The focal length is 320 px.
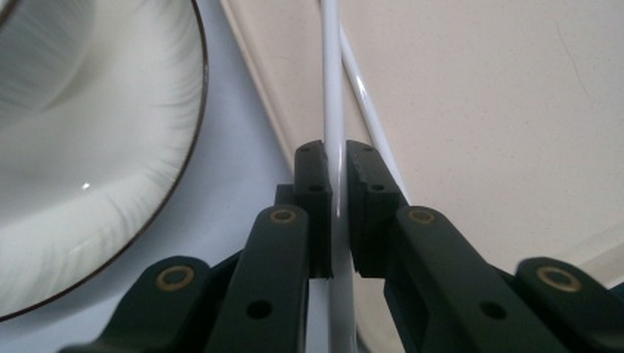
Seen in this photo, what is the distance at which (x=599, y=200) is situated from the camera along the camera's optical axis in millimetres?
171

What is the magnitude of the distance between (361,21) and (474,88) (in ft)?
0.23

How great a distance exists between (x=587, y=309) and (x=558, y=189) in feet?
0.47

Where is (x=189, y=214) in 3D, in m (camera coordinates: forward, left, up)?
(0.146, 0.056, -0.018)

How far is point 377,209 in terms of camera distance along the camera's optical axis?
0.258 ft

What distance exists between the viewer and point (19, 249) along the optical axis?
0.421 ft

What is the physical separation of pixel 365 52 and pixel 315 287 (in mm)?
117

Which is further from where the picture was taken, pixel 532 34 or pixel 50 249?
pixel 532 34

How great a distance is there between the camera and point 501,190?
16.3 centimetres

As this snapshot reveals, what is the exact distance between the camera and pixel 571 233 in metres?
0.17

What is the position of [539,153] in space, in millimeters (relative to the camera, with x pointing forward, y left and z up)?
(168, -122, 12)

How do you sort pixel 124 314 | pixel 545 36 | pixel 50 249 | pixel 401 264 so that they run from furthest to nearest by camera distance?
pixel 545 36
pixel 50 249
pixel 401 264
pixel 124 314

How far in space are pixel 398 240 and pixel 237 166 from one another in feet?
0.32

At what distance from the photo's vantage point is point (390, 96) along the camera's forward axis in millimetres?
159

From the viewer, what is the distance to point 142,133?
139 millimetres

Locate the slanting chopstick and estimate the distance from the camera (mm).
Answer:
(334, 147), 103 mm

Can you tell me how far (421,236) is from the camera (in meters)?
0.07

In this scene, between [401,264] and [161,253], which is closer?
[401,264]
